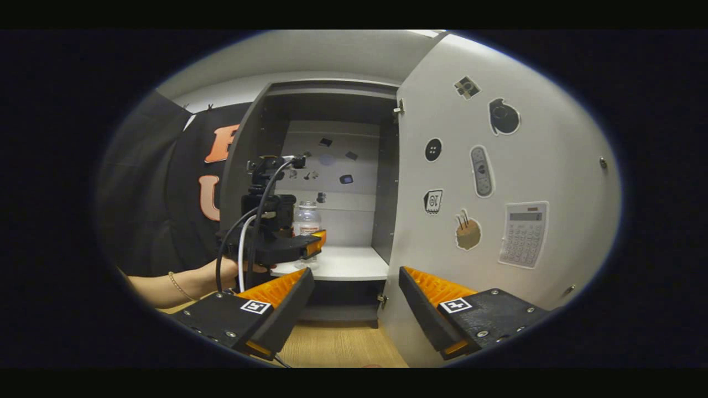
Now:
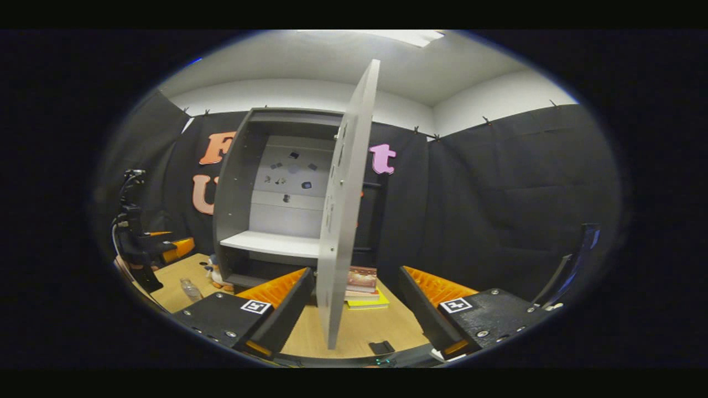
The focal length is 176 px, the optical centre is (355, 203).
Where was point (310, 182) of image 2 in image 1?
[351, 175]
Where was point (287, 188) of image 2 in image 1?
[320, 184]
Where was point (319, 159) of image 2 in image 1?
[358, 146]
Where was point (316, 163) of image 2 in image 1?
[356, 151]
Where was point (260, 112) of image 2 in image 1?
[280, 86]
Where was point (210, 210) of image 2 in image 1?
[217, 216]
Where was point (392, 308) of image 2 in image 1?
hidden
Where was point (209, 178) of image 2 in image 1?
[218, 178]
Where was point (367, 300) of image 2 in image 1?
hidden
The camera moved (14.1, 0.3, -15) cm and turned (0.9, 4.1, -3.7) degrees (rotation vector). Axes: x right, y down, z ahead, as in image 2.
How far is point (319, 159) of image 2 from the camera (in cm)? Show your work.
In image 1: (358, 146)
Lens distortion: too large to triangulate
Estimated depth: about 74.1 cm
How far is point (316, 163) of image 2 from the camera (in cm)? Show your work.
In image 1: (356, 151)
Lens distortion: too large to triangulate
Estimated depth: about 73.7 cm
